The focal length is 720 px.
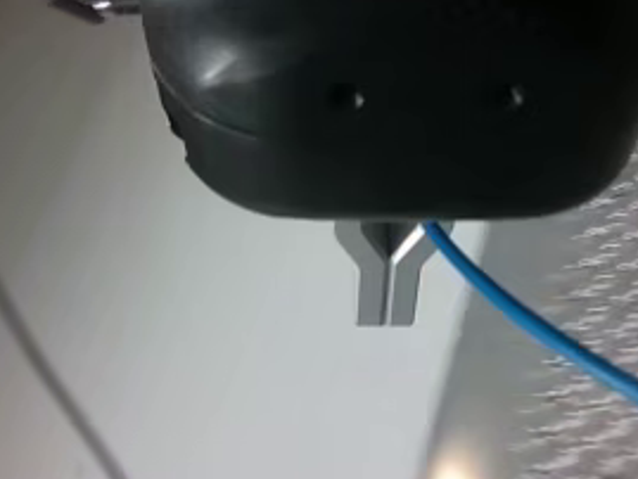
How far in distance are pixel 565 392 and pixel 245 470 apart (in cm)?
19.2

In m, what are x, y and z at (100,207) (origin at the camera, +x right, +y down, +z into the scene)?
(-0.184, -0.027, 0.613)

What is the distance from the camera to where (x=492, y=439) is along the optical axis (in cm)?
37.5

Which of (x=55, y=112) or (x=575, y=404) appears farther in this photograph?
(x=55, y=112)

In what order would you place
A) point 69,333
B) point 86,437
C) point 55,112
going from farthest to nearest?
point 55,112, point 69,333, point 86,437

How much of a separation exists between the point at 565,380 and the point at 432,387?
72 millimetres

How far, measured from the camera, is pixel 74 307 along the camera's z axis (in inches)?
22.27

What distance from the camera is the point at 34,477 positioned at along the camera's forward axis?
49.8cm

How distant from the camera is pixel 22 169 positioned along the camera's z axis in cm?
69.1

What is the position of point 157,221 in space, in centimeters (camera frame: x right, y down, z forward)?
(-12.8, -1.4, 57.4)

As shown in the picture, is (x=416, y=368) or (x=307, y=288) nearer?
(x=416, y=368)

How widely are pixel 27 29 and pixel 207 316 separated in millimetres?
498

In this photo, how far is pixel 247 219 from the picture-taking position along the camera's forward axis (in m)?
0.533

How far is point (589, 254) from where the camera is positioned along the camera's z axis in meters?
0.405

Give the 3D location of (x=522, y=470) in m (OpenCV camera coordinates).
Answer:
(0.104, 0.118, 0.360)

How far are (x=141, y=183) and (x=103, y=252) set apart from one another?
0.218 ft

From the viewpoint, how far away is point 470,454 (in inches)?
14.80

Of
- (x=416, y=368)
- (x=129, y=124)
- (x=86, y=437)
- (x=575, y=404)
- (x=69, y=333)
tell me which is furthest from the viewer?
(x=129, y=124)

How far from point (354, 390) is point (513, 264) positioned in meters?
0.120

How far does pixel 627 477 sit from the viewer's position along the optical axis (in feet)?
1.112

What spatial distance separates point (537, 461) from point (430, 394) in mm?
69

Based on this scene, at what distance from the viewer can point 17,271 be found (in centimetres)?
61.8

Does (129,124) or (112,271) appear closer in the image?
(112,271)
